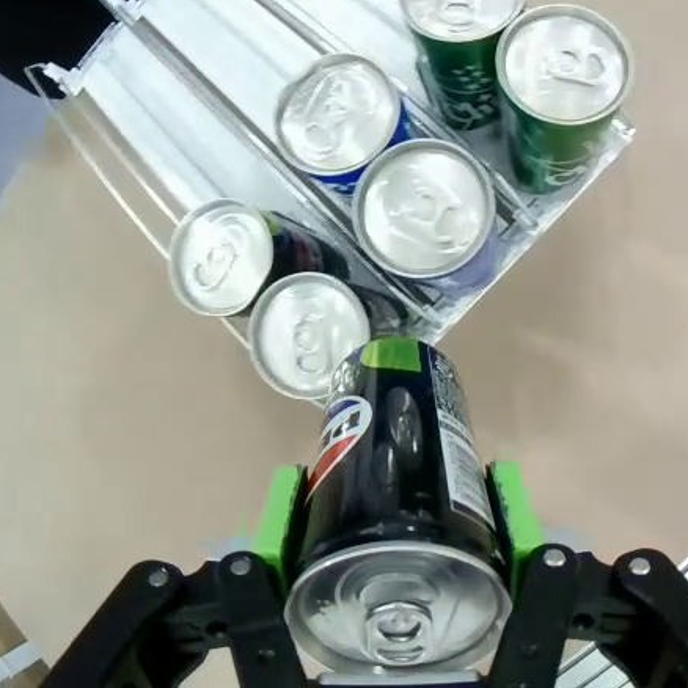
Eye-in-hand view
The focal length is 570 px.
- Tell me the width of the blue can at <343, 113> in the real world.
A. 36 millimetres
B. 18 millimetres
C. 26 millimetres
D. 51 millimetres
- D
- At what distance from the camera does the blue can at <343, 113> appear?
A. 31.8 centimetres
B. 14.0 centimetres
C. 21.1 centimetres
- C
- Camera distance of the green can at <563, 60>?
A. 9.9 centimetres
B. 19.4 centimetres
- B
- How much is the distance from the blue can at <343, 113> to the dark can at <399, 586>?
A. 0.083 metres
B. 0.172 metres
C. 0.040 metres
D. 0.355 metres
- B
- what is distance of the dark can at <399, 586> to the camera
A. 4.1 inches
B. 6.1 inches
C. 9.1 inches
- A
